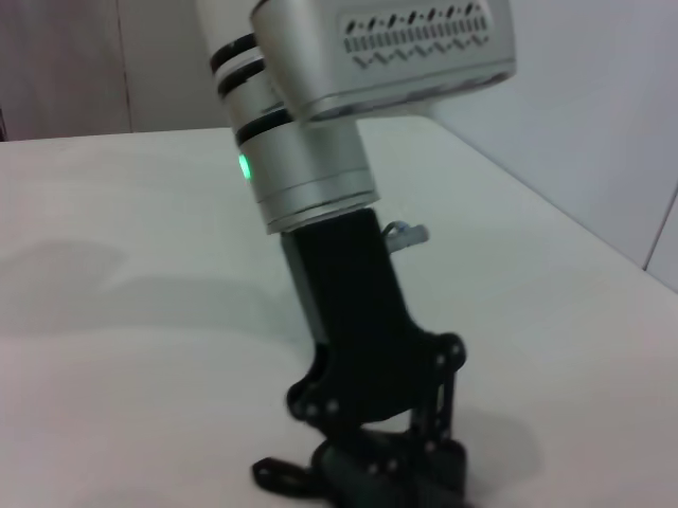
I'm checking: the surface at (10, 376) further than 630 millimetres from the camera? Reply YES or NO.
NO
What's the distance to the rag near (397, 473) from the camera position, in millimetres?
approx. 291 millimetres
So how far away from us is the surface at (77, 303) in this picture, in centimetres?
approx. 46.3 centimetres
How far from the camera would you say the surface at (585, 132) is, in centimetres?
approx. 61.9 centimetres
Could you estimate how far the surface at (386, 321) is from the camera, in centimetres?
approx. 28.4 centimetres
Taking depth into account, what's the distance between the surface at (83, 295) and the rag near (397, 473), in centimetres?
approx. 28.8 centimetres
